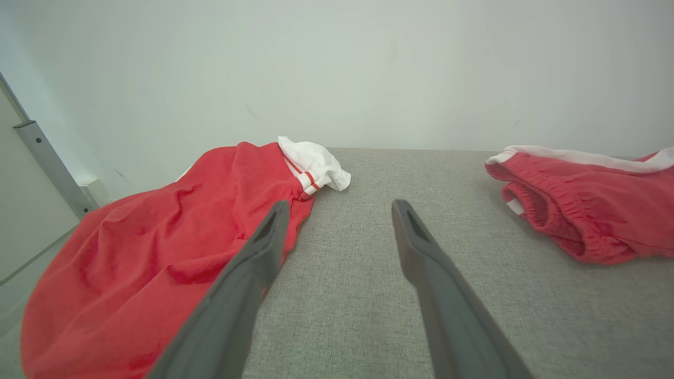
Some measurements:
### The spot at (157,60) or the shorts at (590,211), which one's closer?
The shorts at (590,211)

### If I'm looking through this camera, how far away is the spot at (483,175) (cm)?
~32.4 centimeters

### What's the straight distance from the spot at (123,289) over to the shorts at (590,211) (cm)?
~36.0 centimeters

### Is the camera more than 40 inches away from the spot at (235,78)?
No

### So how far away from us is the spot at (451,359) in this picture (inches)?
~2.3 inches

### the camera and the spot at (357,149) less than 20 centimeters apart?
No

